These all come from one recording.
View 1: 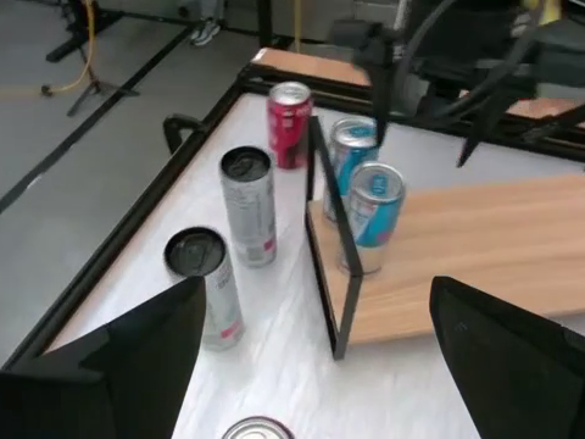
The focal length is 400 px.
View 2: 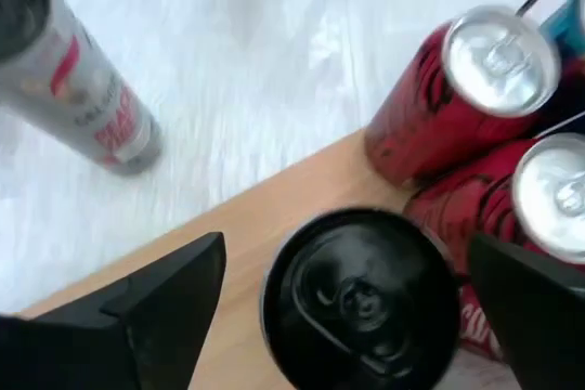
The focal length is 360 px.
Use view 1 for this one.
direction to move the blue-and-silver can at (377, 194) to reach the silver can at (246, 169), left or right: left
